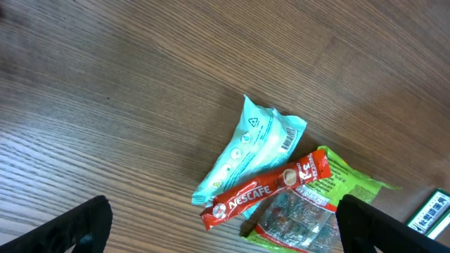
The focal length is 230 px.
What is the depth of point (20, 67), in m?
0.191
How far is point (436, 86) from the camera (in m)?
0.303
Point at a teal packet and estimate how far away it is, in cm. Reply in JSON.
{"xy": [258, 150], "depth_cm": 23.0}
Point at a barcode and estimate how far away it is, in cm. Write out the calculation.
Location: (291, 132)
Opposite edges: (286, 151), (291, 129)
Size in pixels = √((291 − 286)² + (151 − 129)²) = 23 px
Real size ≈ 2.5 cm
Depth = focal length × real size / size in pixels = 230 × 2.5 / 23 = 25.0 cm
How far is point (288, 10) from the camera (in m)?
0.228
